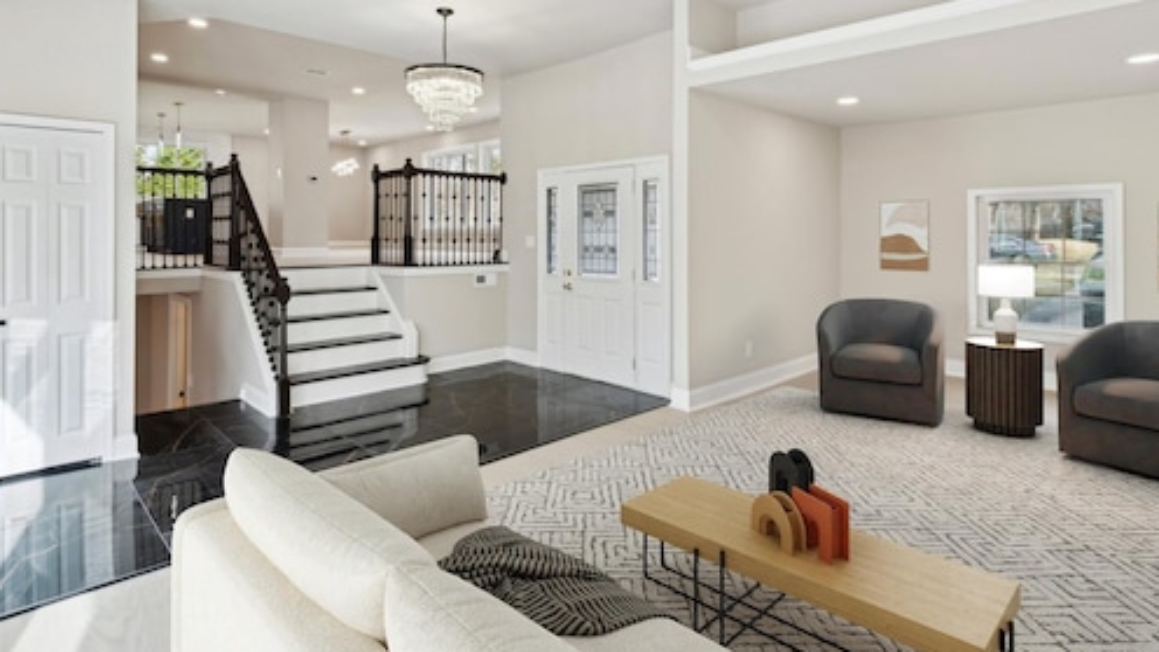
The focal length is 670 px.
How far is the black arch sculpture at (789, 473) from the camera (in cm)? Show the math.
Edge pixels: (768, 470), (815, 471)
Real size ≈ 17.1 cm
Apparent size = sqrt((815 - 768)^2 + (471 - 470)^2) = 47 px
Distance = focal length * real size / apparent size = 670 * 17.1 / 47 = 243.8 cm
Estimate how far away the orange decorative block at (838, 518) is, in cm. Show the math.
Edge pixels: (816, 485), (845, 561)
Real size ≈ 26.4 cm
Apparent size = sqrt((845 - 816)^2 + (561 - 485)^2) = 81 px
Distance = focal length * real size / apparent size = 670 * 26.4 / 81 = 218.4 cm
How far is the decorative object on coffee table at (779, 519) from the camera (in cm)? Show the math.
Edge pixels: (780, 492), (780, 549)
Real size ≈ 19.4 cm
Apparent size = 549 - 492 = 57 px
Distance = focal length * real size / apparent size = 670 * 19.4 / 57 = 228.0 cm
